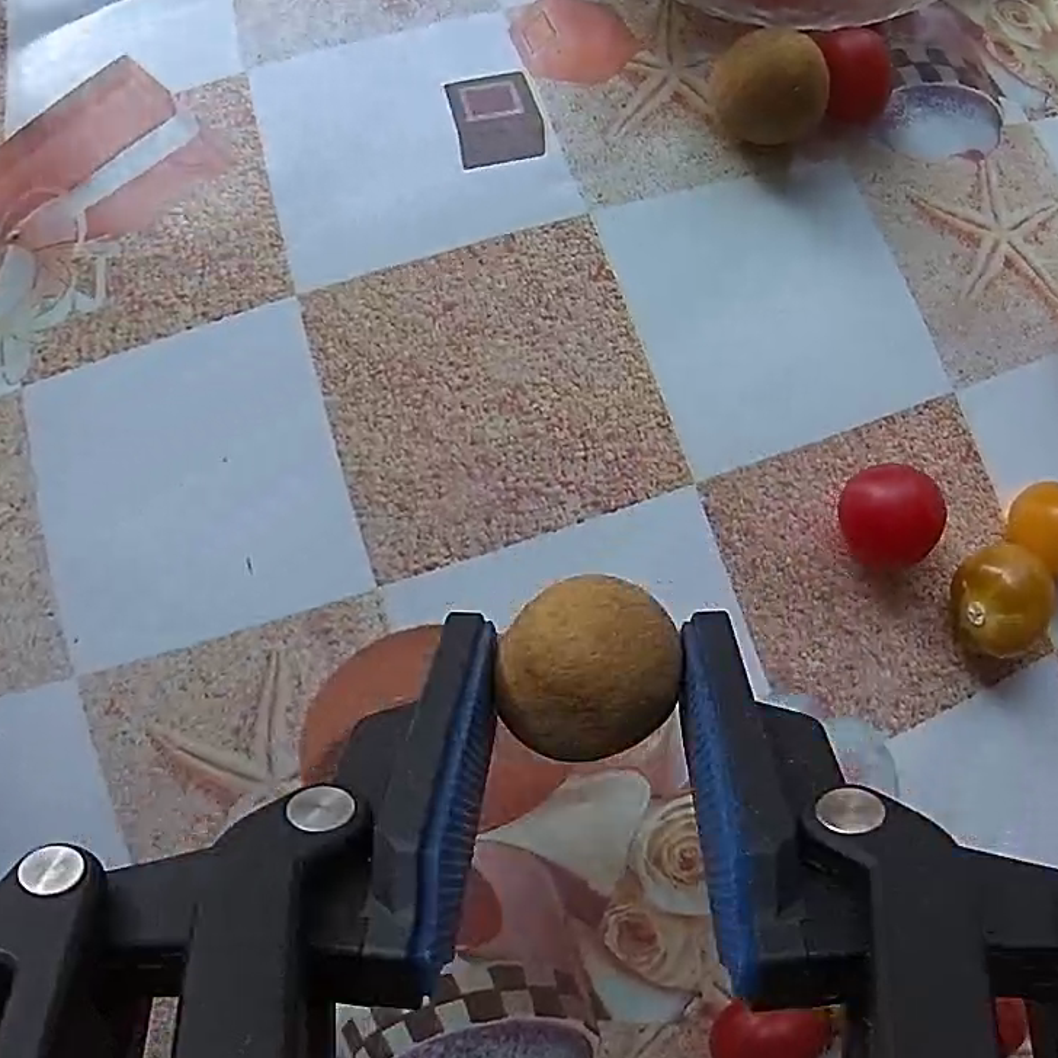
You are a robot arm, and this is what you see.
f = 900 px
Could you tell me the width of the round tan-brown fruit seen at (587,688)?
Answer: 2.4 cm
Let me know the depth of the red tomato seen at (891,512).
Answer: 16.8 cm
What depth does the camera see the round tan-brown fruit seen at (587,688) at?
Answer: 10.8 cm
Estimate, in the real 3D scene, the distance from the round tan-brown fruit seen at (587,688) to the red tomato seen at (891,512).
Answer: 8.5 cm
